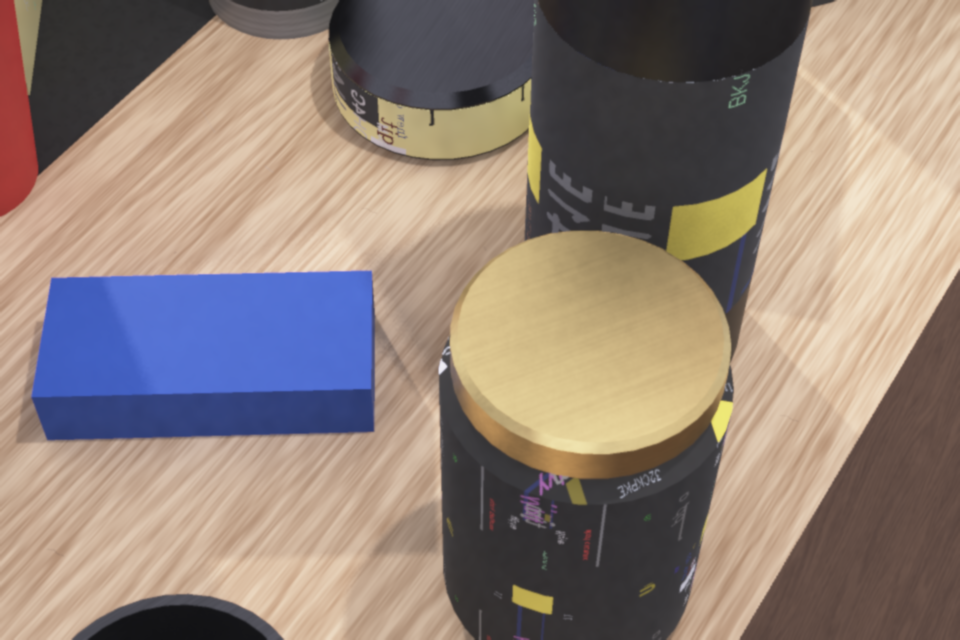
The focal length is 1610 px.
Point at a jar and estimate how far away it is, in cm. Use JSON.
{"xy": [580, 439], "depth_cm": 38.4}
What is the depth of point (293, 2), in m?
0.636
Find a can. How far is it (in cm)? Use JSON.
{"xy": [433, 73], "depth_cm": 58.9}
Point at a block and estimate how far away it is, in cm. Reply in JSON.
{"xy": [207, 355], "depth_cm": 52.2}
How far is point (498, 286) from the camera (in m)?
0.413
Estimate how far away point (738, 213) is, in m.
0.473
